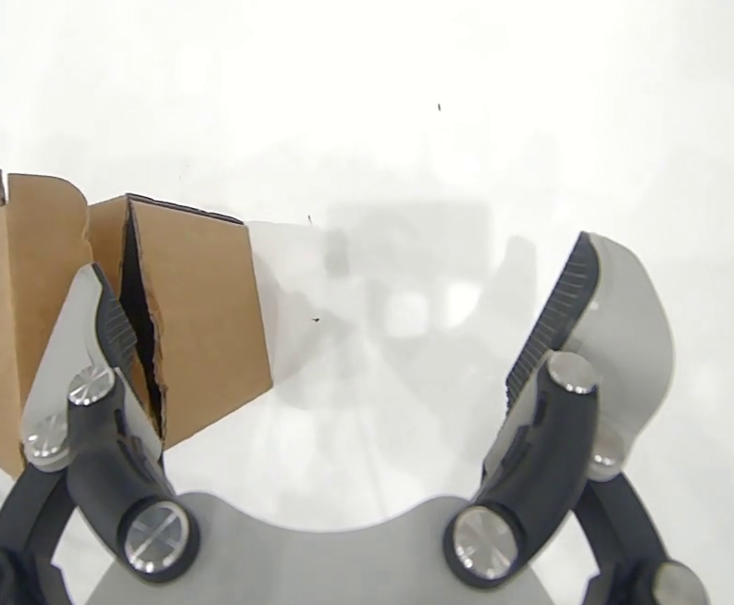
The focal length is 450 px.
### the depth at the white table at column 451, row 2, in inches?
7.5 inches

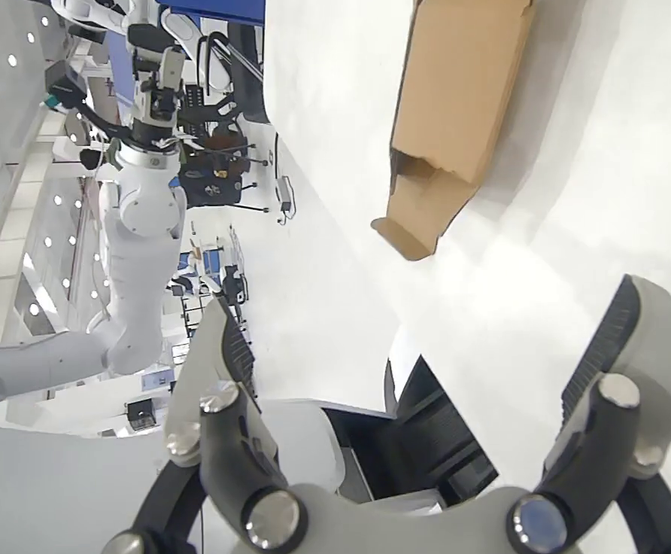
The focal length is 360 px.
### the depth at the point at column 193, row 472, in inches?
3.4 inches

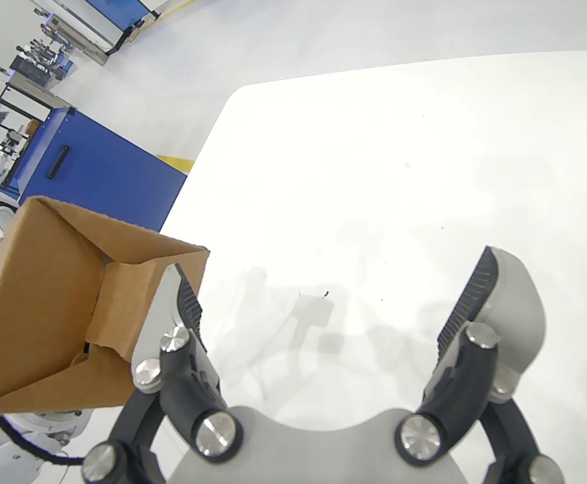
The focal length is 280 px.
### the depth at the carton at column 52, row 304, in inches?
4.7 inches

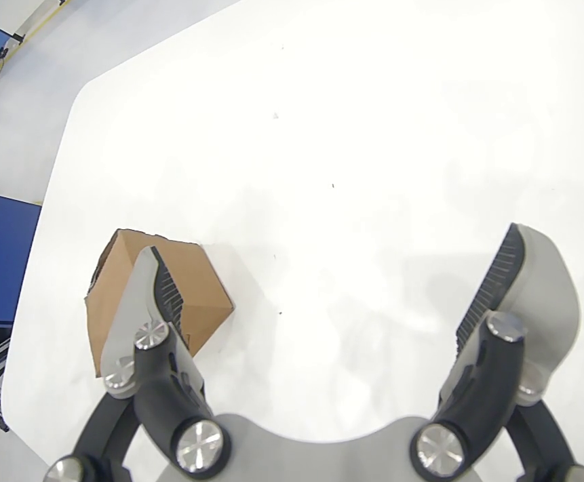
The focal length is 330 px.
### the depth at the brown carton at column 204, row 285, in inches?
11.4 inches

